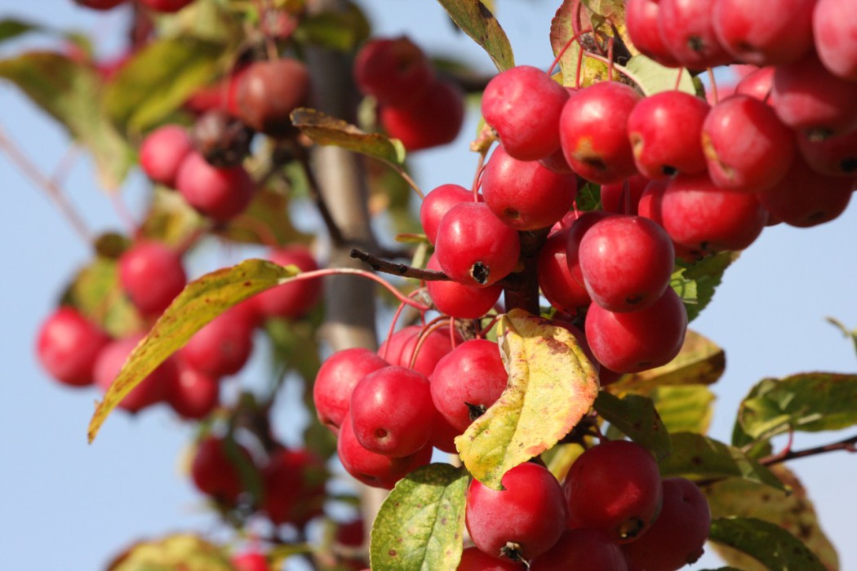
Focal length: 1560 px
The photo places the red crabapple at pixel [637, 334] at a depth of 0.344 m.
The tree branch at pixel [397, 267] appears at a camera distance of 0.349 m.
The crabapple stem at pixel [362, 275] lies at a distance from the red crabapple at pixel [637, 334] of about 0.107 m.
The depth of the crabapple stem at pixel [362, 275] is 0.429 m.
